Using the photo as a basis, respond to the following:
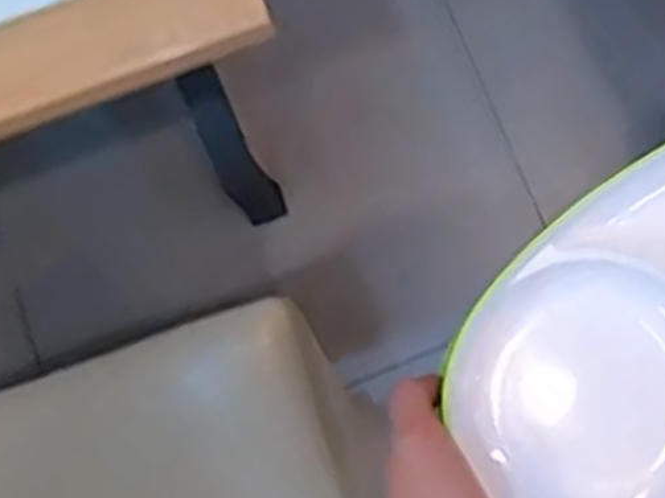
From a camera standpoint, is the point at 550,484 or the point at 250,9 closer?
the point at 550,484

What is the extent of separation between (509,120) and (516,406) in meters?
1.208

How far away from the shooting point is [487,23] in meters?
1.699

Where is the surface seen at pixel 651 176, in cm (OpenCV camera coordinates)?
(16.9, -3.9, 51.8)

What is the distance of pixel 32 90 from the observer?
0.959 m

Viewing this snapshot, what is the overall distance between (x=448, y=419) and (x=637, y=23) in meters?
1.338

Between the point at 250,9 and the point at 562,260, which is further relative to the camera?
the point at 250,9

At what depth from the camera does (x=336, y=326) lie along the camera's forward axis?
61.03 inches

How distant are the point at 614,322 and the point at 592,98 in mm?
1218

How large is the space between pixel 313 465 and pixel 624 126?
0.826m

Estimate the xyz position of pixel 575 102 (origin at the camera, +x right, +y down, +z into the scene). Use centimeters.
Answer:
(40.9, -24.8, 165.9)

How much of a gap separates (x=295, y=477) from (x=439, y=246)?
55.7cm

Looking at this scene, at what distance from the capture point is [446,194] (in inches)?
64.06

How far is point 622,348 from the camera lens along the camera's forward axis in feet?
1.674

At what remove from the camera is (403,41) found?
66.55 inches

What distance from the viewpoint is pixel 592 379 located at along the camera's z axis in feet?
1.672

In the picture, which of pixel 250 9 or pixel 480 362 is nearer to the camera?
pixel 480 362

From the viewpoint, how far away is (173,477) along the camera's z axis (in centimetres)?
115.4

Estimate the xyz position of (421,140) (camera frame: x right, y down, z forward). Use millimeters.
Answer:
(146, -177, 1647)

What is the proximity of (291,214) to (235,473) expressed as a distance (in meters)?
0.559

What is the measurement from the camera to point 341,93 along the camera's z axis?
1.648 meters
